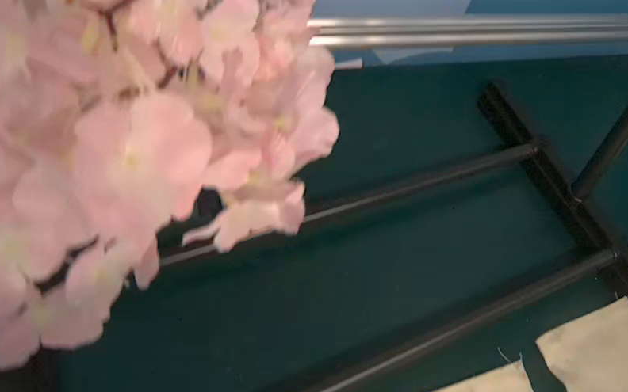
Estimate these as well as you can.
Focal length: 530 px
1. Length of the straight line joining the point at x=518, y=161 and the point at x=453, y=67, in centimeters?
16.9
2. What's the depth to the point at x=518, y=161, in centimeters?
64.4
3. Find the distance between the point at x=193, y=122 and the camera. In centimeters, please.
17.4
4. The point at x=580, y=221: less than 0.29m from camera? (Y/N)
N
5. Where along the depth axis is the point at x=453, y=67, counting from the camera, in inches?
28.7
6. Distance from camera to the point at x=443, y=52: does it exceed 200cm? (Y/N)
N
